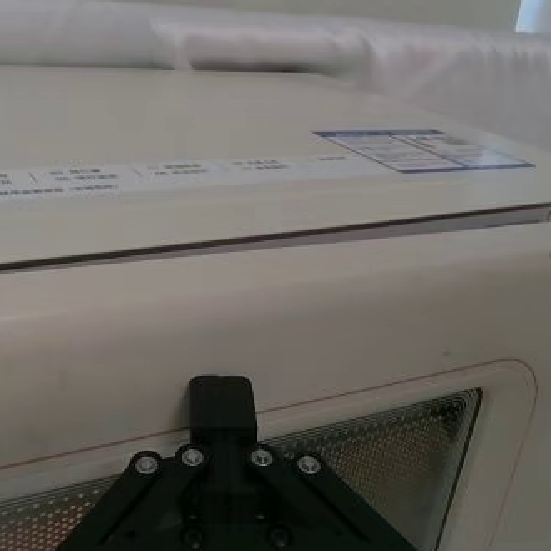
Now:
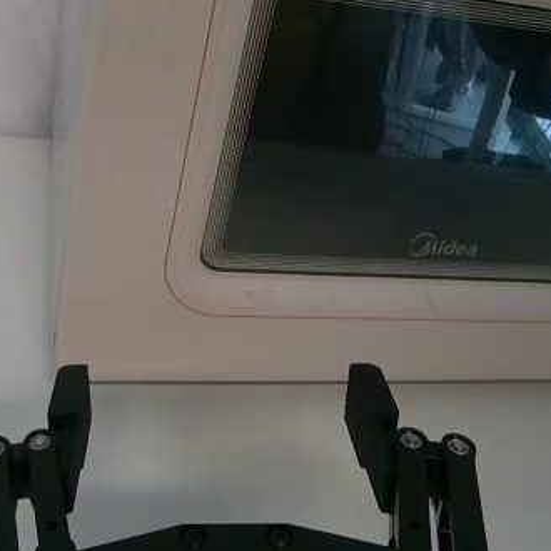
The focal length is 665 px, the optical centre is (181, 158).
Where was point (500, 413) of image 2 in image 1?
out of view
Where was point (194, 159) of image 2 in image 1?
out of view
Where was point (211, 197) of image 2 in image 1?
out of view
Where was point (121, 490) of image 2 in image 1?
out of view
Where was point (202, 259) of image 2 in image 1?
out of view
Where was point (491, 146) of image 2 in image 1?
out of view
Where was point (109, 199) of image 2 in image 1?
out of view
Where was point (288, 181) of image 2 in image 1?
out of view
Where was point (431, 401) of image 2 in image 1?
out of view
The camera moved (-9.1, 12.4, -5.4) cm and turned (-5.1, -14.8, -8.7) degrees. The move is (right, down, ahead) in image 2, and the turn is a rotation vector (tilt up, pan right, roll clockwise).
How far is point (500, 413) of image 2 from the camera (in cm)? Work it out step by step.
In image 1: out of view, so can't triangulate
Depth ≈ 33.7 cm
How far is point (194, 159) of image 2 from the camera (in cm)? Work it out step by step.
In image 1: out of view, so can't triangulate
Depth ≈ 25.0 cm
